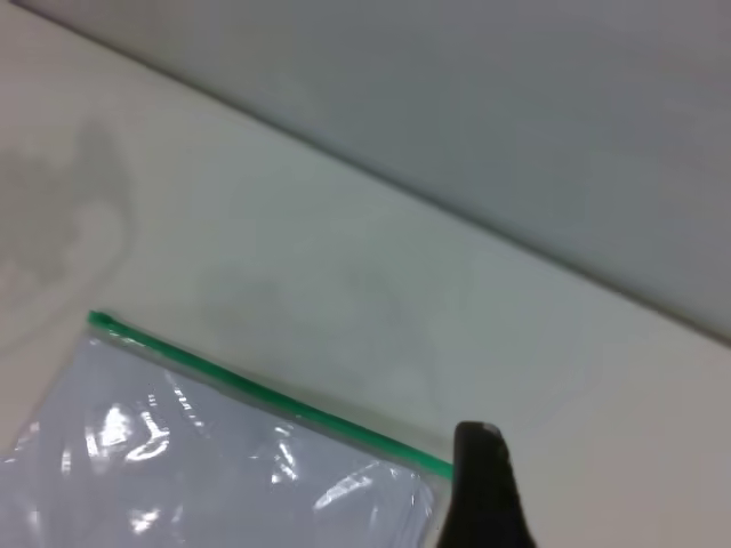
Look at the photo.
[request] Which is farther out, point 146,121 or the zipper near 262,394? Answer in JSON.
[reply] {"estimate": "point 146,121"}
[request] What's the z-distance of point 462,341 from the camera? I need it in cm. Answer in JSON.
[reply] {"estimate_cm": 52.1}
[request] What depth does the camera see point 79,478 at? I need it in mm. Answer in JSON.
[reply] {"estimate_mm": 522}
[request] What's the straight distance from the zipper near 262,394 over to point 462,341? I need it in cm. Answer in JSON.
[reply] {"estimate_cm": 15.6}
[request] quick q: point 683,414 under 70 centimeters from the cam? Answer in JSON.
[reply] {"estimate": true}
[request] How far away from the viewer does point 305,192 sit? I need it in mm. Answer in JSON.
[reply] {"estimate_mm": 597}
